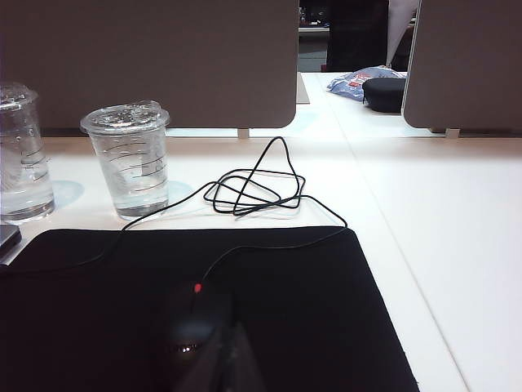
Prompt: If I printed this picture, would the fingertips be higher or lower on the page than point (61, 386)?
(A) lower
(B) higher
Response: B

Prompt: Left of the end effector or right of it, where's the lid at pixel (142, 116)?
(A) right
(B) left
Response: B

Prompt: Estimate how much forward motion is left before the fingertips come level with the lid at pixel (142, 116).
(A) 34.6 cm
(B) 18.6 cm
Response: A

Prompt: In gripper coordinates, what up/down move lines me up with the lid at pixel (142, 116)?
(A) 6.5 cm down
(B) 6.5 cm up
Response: A

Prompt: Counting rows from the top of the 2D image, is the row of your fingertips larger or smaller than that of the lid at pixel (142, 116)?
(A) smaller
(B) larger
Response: B

